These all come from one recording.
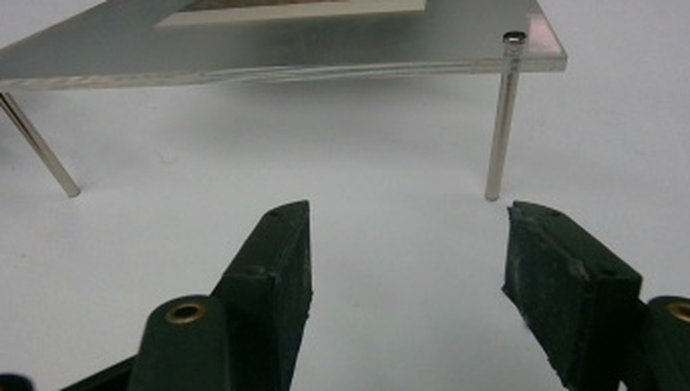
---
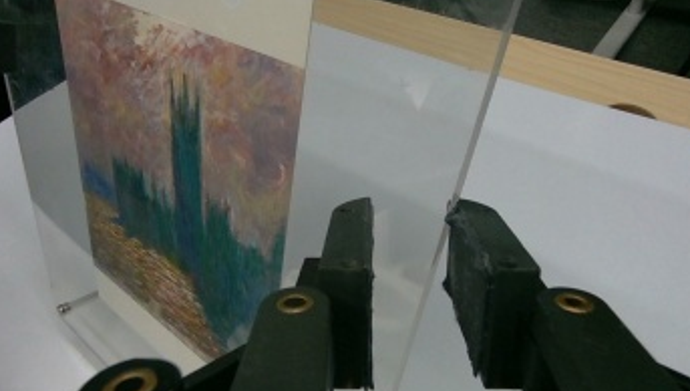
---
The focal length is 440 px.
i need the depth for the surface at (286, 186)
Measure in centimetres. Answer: About 11.8 cm.
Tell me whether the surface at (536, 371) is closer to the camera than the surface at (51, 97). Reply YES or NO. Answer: YES.
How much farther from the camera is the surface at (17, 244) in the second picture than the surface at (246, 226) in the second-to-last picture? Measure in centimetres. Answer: 18.3 cm.
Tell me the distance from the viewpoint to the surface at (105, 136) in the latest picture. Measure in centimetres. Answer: About 19.5 cm.
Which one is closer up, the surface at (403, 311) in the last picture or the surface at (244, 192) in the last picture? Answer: The surface at (403, 311) in the last picture.
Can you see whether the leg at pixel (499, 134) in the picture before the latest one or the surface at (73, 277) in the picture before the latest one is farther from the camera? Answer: The surface at (73, 277) in the picture before the latest one.
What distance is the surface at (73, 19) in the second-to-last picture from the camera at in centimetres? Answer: About 23.9 cm.
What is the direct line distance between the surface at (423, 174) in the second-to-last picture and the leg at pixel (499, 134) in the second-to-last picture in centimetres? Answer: About 4.8 cm.
